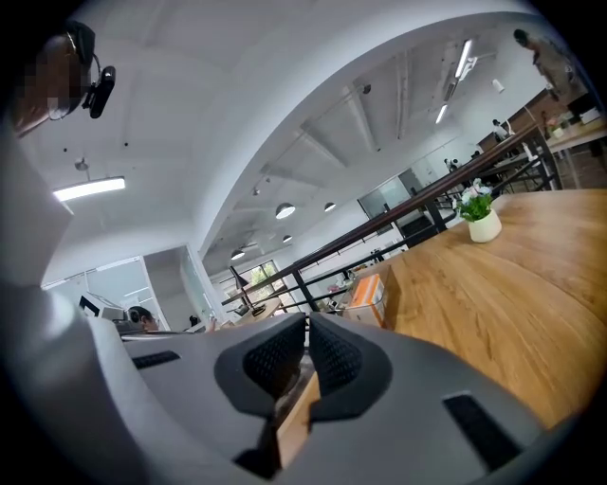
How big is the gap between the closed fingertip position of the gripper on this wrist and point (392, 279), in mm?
419

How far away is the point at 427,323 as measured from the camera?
0.770ft

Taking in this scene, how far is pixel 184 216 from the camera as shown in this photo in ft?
8.492

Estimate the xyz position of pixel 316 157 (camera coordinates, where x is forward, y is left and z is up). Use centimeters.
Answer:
(442.1, -35.5, 290.9)

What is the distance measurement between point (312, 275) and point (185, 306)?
20.142 feet

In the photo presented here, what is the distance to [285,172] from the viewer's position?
434.9 cm

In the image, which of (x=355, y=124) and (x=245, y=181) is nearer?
(x=245, y=181)

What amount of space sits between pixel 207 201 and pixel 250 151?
133.6 centimetres

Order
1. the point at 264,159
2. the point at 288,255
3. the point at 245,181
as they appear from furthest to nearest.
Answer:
the point at 288,255 > the point at 245,181 > the point at 264,159

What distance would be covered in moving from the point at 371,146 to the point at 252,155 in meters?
5.489

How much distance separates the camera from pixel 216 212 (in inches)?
76.26

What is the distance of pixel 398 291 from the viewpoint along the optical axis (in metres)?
0.412

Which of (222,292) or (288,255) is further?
(288,255)

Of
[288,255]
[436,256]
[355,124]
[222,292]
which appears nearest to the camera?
[436,256]

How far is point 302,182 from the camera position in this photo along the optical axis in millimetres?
4989

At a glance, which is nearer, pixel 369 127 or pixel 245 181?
pixel 245 181

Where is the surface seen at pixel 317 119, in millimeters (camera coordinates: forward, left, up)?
(2947, -288, 3122)

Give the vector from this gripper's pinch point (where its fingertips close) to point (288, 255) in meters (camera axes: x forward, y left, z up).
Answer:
(7.902, 0.950, -0.614)

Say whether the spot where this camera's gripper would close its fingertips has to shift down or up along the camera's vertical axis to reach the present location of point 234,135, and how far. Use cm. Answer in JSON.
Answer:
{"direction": "up", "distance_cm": 145.3}

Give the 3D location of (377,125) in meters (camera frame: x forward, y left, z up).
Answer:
(3.614, -2.361, 3.873)

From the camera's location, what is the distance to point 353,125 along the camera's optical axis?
352.8cm

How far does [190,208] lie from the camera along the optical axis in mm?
2627

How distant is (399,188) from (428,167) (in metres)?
1.576

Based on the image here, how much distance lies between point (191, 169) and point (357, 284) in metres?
3.459

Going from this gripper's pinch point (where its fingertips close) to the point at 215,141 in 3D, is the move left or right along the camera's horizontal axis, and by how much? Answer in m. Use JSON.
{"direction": "left", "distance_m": 1.397}

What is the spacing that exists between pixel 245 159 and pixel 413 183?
22.086 ft

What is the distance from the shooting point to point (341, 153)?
15.866 feet
